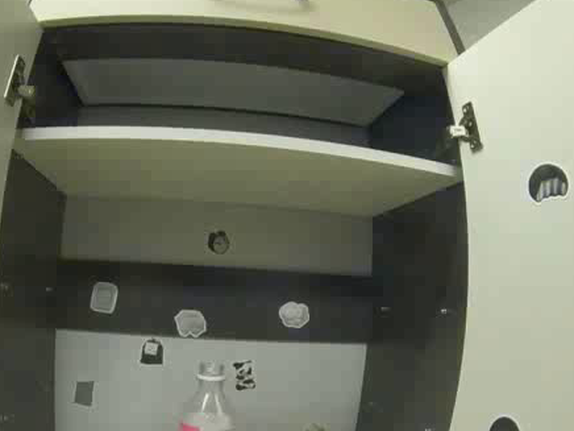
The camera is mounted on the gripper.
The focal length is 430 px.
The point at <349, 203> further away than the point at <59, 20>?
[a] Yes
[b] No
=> a
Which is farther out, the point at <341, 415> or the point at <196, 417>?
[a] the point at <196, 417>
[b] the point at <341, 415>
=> b
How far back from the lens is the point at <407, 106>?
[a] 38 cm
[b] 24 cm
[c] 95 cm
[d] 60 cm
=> d
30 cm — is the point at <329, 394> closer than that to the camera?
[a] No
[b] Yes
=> a
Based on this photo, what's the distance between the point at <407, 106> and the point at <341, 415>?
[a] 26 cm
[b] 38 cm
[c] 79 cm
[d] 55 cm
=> d
